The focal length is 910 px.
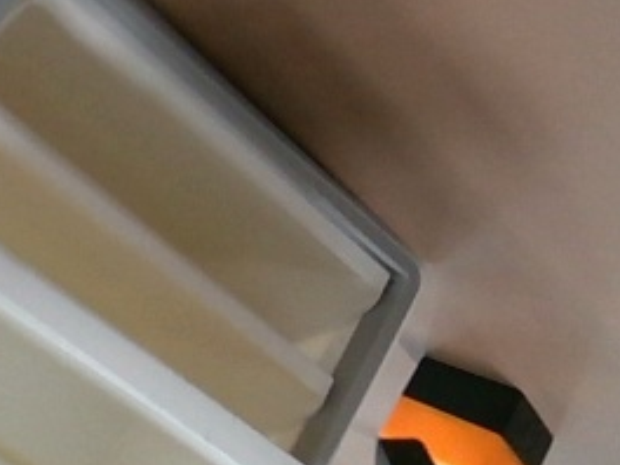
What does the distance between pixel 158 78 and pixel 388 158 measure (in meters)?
0.116

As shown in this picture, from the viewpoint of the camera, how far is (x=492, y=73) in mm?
337

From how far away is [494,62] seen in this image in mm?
330

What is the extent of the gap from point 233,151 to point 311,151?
0.132 feet

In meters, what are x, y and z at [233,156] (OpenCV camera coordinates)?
(-0.039, -0.039, 0.466)

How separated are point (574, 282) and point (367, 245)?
0.349ft

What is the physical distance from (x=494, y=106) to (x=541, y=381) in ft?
0.895

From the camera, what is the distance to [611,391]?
534mm

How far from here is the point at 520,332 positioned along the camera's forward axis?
0.534 meters

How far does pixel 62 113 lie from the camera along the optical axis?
43.5 cm

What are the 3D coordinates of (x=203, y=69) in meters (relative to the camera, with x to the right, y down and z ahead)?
(-0.052, -0.080, 0.437)

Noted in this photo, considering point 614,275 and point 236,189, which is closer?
point 614,275

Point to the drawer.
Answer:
(109,393)

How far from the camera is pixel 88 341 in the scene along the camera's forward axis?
273 mm

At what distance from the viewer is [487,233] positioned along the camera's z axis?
448 millimetres

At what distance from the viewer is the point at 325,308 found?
0.522 metres

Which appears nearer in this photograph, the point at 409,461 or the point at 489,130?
the point at 409,461

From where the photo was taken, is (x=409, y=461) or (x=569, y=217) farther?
(x=569, y=217)
